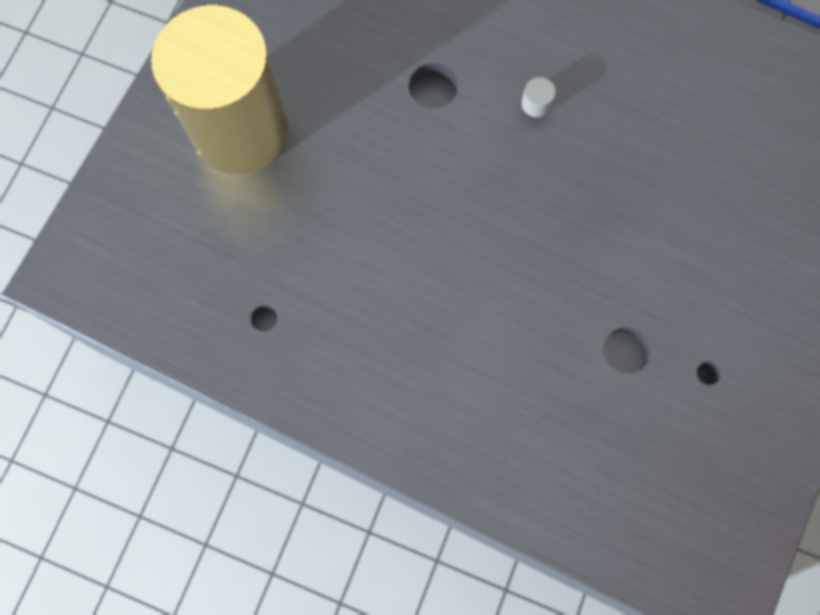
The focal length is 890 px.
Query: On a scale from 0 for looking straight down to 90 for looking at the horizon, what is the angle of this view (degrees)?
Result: 14
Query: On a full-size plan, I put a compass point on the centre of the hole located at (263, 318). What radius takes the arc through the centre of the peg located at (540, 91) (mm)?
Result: 95
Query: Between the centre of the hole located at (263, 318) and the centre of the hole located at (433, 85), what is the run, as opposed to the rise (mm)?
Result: 80
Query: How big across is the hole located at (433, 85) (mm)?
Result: 14
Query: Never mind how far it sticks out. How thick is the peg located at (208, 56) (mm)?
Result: 27
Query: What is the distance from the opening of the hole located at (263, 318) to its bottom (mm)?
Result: 7
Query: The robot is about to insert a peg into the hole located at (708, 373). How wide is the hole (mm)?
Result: 6
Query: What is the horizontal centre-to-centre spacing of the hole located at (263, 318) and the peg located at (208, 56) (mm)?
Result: 54
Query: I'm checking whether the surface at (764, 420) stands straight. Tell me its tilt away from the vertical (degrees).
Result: 90
